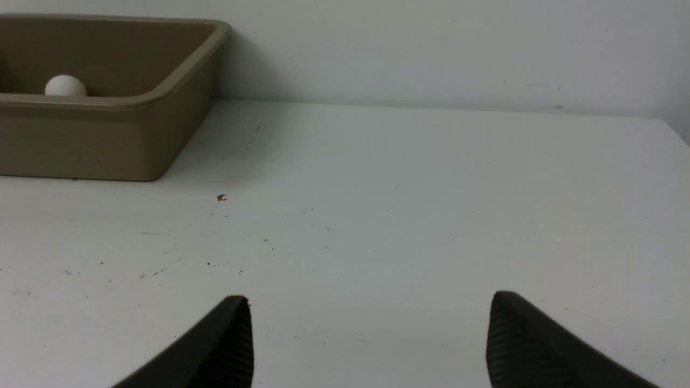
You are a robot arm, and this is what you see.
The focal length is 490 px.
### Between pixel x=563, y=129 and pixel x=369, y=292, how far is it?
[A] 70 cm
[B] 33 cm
B

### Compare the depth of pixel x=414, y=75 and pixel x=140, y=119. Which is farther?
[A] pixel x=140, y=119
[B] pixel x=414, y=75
B

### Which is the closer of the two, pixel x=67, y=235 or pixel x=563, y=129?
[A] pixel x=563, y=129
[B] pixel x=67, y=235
B

